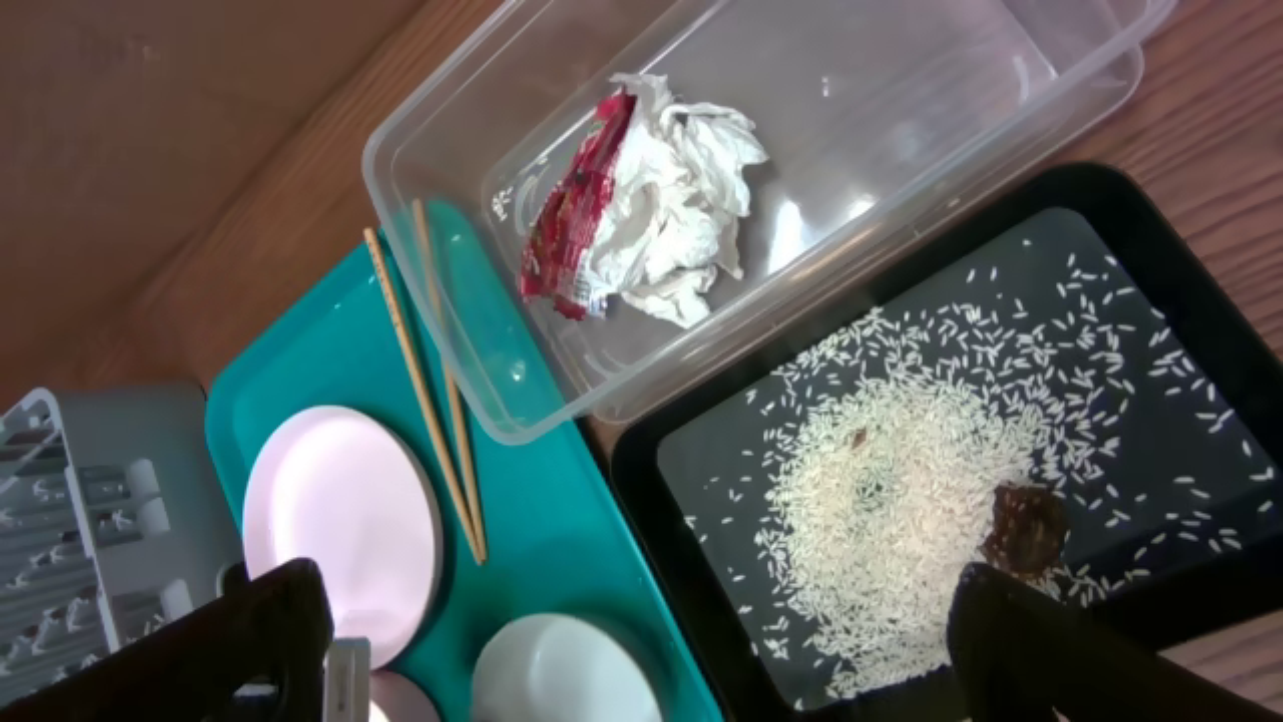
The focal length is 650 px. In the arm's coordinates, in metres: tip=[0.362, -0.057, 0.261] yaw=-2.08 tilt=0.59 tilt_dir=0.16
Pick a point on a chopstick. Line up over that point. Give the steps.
Chopstick: pixel (434, 430)
Spot straight below the gripper: (832, 436)
Offset right in the picture ≈ -0.254 m
Offset up in the picture ≈ -0.007 m
Picture right, in the arm's axes = (cos(yaw), sin(yaw)) = (cos(-2.08), sin(-2.08)) = (-0.487, -0.873)
Picture up, in the arm's axes = (-sin(yaw), cos(yaw)) = (0.873, -0.487)
Move = offset right * picture right + offset up * picture up = -0.254 * (-0.487, -0.873) + (-0.007) * (0.873, -0.487) = (0.118, 0.225) m
Target = tip + move = (0.362, -0.057) + (0.118, 0.225) = (0.480, 0.168) m
Length of the move = sqrt(0.118^2 + 0.225^2) = 0.254 m
Lined up before the move (within 0.02 m)? 0.254 >= 0.02, so no
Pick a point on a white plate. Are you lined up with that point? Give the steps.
White plate: pixel (558, 674)
Spot straight below the gripper: (832, 436)
Offset right in the picture ≈ -0.161 m
Offset up in the picture ≈ -0.153 m
Picture right, in the arm's axes = (cos(yaw), sin(yaw)) = (cos(-2.08), sin(-2.08)) = (-0.487, -0.873)
Picture up, in the arm's axes = (-sin(yaw), cos(yaw)) = (0.873, -0.487)
Move = offset right * picture right + offset up * picture up = -0.161 * (-0.487, -0.873) + (-0.153) * (0.873, -0.487) = (-0.055, 0.215) m
Target = tip + move = (0.362, -0.057) + (-0.055, 0.215) = (0.307, 0.158) m
Length of the move = sqrt((-0.055)^2 + 0.215^2) = 0.222 m
Lined up (within 0.02 m)? 0.222 >= 0.02, so no
